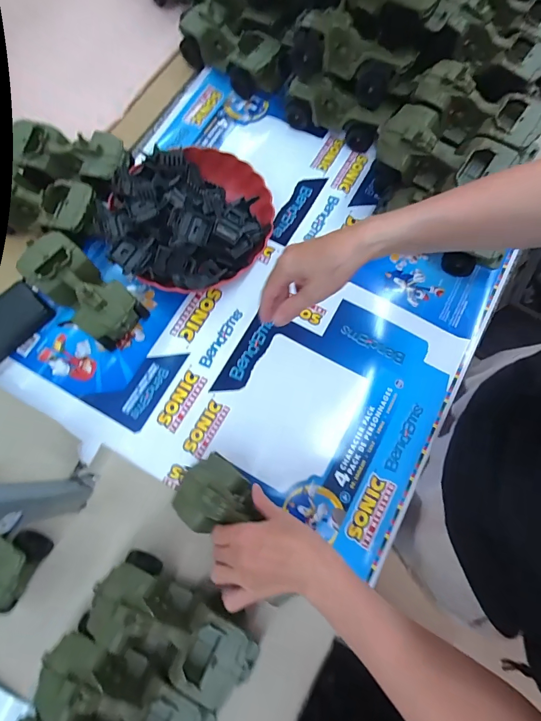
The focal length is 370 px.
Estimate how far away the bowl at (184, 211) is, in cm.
55.4
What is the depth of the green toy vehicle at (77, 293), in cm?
52.4
